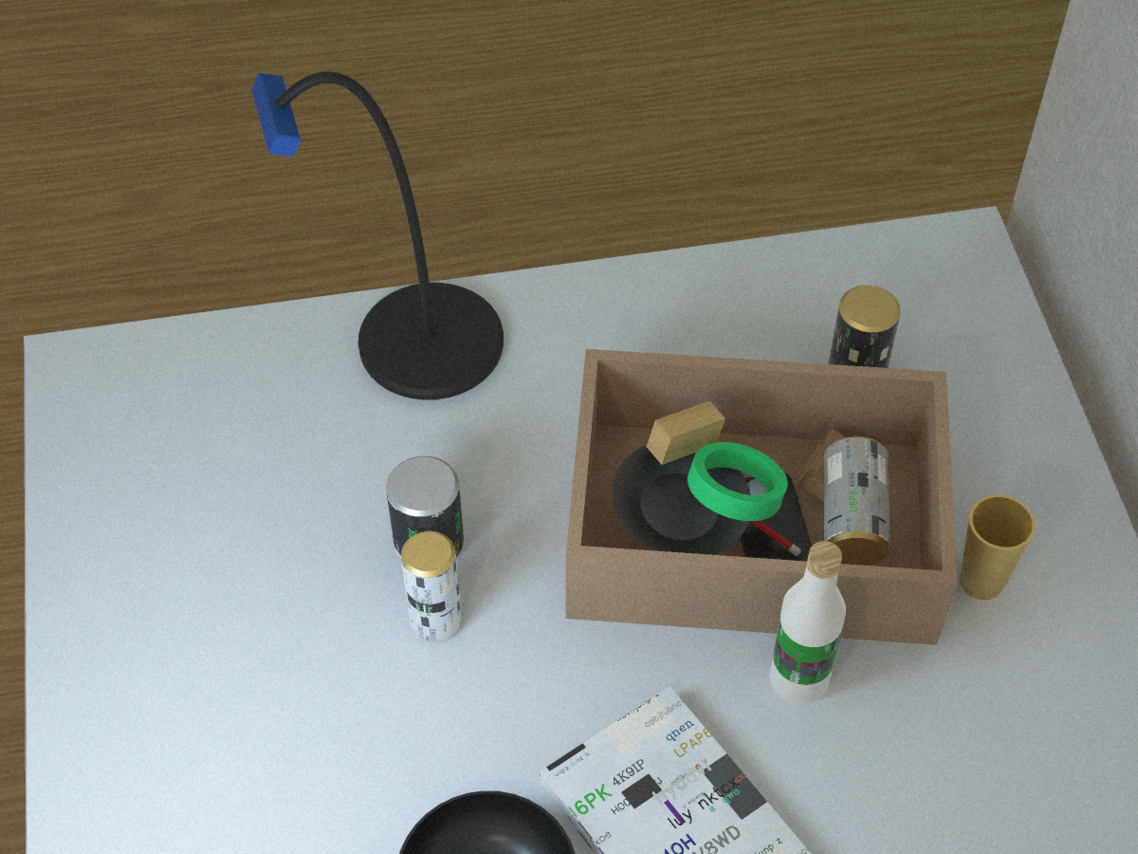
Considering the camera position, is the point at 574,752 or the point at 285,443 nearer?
the point at 574,752

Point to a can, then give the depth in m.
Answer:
(431, 585), 1.782 m

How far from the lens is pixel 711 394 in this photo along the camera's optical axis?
1.970 m

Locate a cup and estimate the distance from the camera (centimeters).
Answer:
[1000,532], 188.3 centimeters

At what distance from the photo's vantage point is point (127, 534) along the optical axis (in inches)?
76.82

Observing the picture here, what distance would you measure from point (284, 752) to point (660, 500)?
456 millimetres

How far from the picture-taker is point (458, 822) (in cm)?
173.5

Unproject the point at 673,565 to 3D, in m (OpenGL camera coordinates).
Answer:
(0.102, -0.135, -1.790)

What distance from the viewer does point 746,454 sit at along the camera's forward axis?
188.7cm

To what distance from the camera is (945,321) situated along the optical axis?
212.4cm

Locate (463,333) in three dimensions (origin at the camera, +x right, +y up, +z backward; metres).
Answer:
(-0.120, 0.106, -2.090)

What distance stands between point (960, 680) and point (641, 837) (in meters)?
0.372

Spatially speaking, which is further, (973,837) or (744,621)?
(744,621)

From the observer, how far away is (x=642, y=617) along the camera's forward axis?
1876 millimetres

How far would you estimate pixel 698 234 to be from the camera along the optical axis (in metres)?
3.298

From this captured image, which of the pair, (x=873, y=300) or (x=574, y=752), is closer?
(x=574, y=752)

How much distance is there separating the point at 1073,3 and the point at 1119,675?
2.360ft

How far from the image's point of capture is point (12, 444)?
3025 millimetres

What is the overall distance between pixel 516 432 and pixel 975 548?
51.7cm
